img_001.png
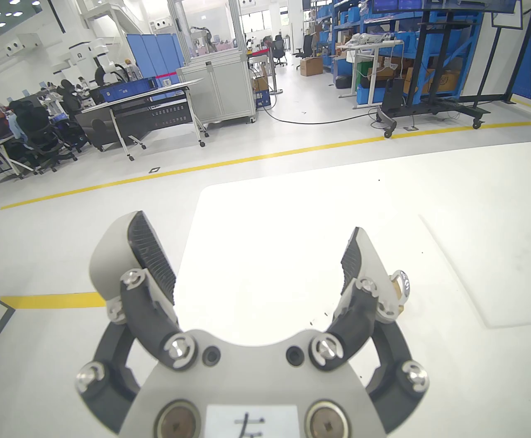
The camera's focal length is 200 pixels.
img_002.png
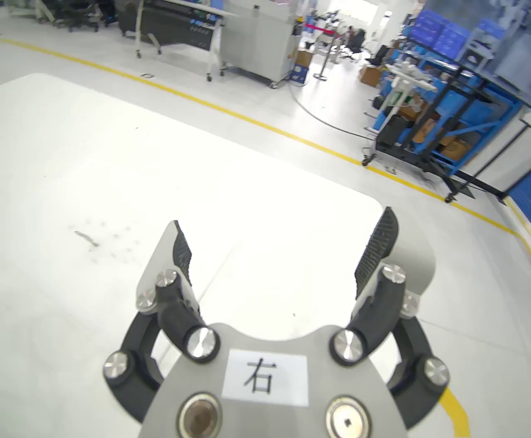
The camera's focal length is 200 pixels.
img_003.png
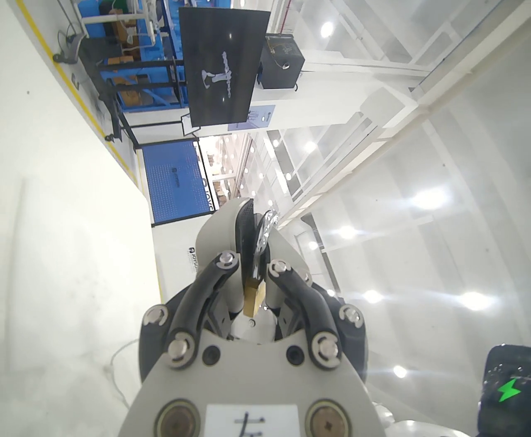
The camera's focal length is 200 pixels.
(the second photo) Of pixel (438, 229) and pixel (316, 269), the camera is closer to pixel (316, 269).
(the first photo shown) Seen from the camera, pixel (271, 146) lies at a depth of 7.6 ft.
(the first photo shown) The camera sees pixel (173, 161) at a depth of 8.0 ft.
